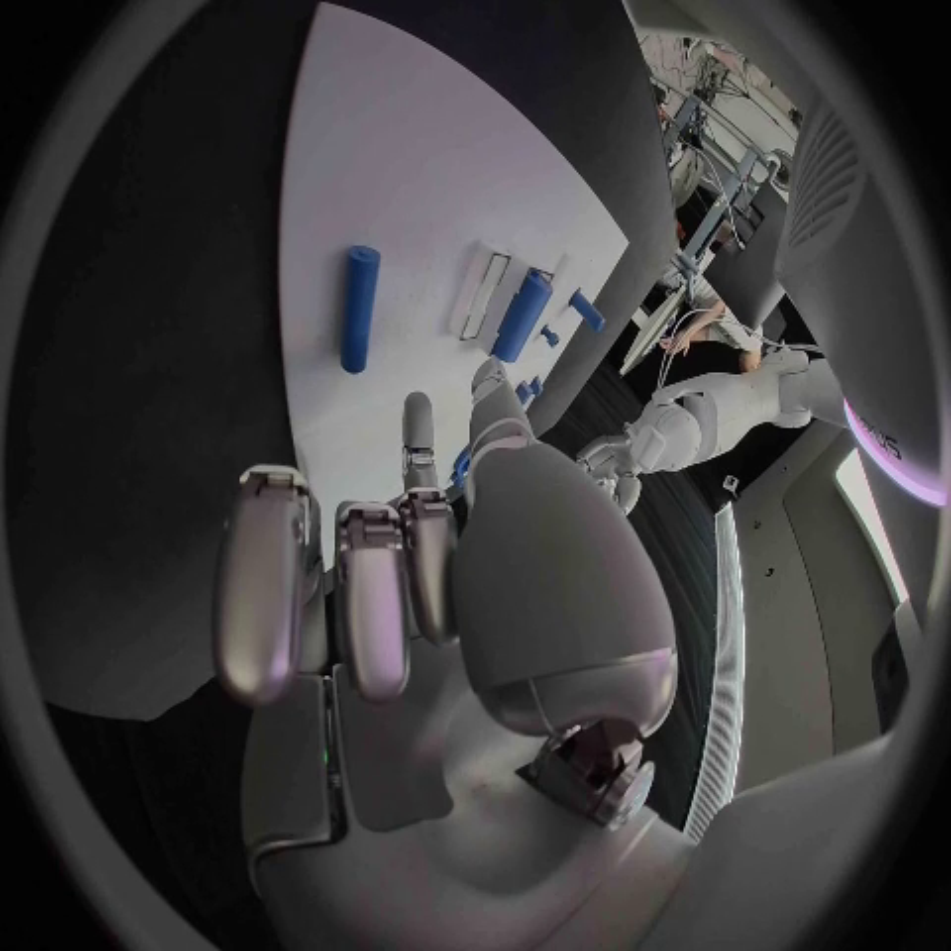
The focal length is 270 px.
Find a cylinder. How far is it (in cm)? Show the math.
Pixel: (357, 308)
Opposite edges: (354, 373), (363, 247)
Apparent size = sqrt((363 - 354)**2 + (373 - 247)**2) = 126 px
Physical size ~ 5.0 cm
Distance from the camera = focal length * physical size / apparent size = 270 * 5.0 / 126 = 10.7 cm
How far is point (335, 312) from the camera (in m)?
0.109
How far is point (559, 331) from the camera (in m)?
0.305
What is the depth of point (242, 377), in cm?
9.6
